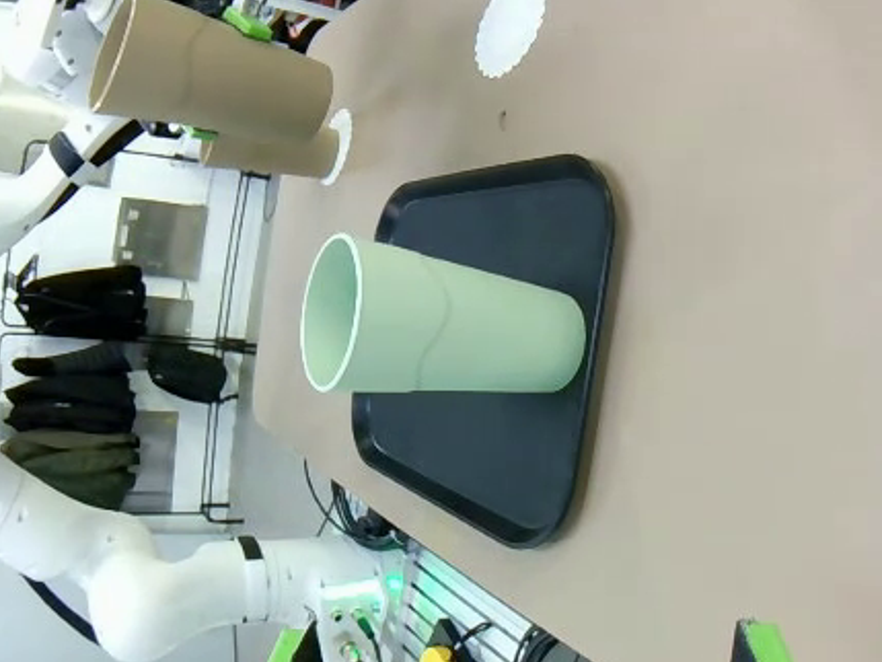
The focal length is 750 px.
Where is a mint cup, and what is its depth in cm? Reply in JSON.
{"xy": [397, 319], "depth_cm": 37.7}
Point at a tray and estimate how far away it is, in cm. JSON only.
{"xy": [494, 457], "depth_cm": 54.5}
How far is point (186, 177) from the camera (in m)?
3.797
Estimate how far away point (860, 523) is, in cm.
30.8
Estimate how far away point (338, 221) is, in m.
0.824
